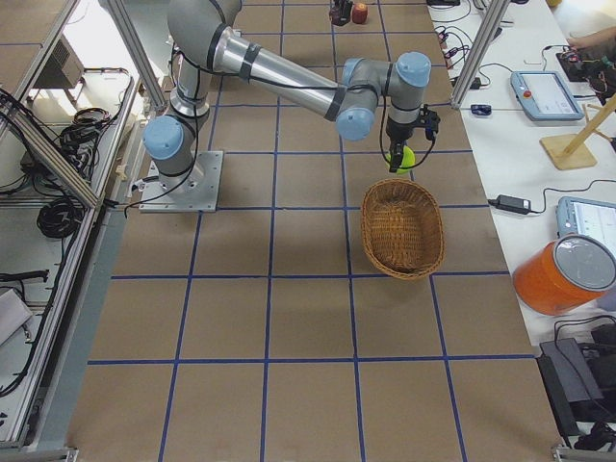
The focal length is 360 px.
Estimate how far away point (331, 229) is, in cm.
114.4
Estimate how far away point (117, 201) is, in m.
2.157
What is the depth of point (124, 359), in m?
0.952
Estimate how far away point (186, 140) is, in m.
1.069
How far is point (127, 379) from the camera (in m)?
0.927
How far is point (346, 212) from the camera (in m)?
1.177
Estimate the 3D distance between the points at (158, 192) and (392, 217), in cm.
78.1
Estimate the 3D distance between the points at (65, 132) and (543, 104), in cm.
258.0
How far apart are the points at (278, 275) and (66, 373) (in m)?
1.339
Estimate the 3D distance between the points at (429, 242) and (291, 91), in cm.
61.9
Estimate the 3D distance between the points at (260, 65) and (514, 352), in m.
0.958
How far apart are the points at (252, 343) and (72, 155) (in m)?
1.758
